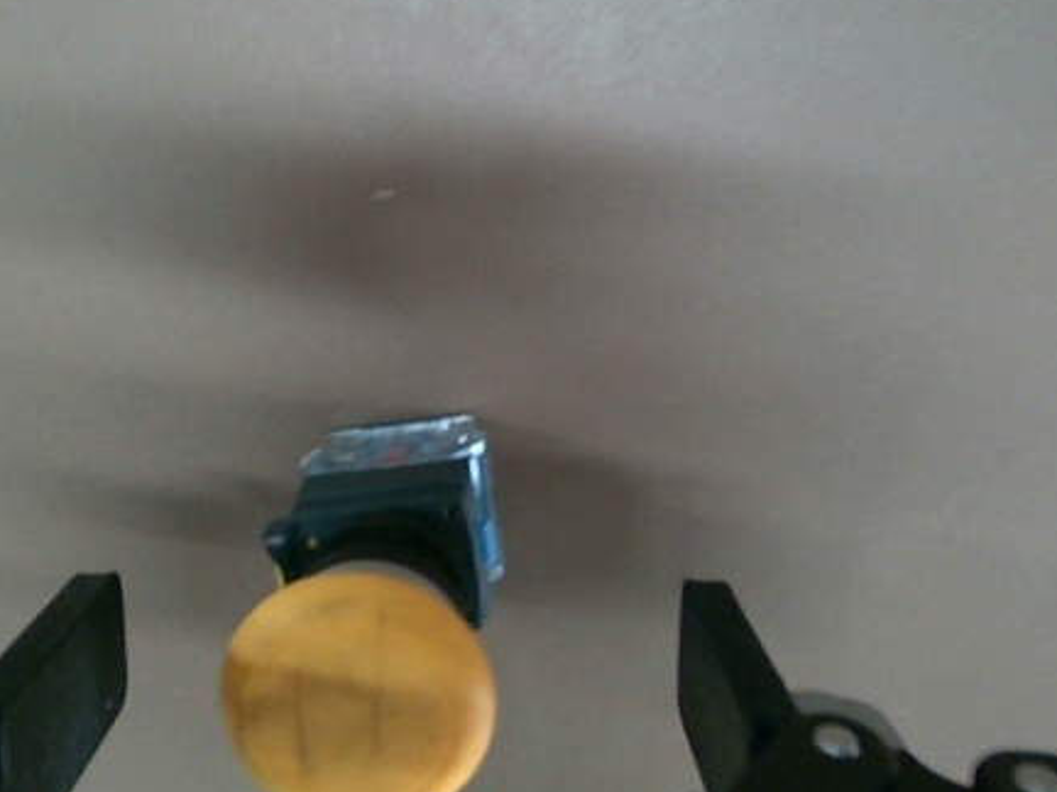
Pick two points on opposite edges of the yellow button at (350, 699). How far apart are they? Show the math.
Actual span ≈ 3.7 cm
Edges: (221, 699), (495, 699)
Span in pixels = 495 - 221 = 274 px
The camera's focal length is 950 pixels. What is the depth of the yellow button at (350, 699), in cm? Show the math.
Depth = focal length · actual span / span in pixels = 950 · 3.7 / 274 = 12.8 cm
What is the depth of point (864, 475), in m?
0.204
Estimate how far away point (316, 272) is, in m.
0.198
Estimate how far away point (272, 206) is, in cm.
19.6
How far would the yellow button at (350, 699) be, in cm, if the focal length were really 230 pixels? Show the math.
Depth = focal length · actual span / span in pixels = 230 · 3.7 / 274 = 3.1 cm
